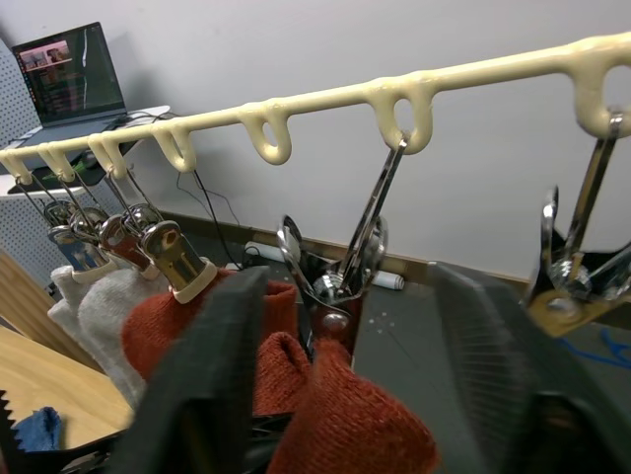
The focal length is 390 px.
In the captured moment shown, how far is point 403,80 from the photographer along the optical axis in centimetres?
10.1

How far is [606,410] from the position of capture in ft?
0.198

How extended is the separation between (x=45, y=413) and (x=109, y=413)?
6.0cm

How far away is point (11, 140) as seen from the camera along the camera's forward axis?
3.790 feet

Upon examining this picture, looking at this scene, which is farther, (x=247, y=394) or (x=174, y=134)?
(x=174, y=134)

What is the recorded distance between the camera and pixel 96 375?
1.270 feet

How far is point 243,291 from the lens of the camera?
3.29 inches

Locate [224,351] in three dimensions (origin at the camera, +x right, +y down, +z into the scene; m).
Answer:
(-0.016, 0.020, 0.067)

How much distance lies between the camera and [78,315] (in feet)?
0.681

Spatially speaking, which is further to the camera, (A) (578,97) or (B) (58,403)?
(B) (58,403)

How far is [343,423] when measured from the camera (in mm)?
86

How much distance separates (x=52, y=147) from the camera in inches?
6.10

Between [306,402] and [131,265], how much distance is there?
0.458ft

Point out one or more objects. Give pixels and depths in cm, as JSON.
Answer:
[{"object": "metal clip", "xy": [340, 267], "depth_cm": 11.4}]

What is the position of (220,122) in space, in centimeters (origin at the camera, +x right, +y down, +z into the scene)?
(-3.0, -3.4, 12.0)

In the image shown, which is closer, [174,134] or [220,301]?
[220,301]

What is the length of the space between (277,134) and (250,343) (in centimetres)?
6.6
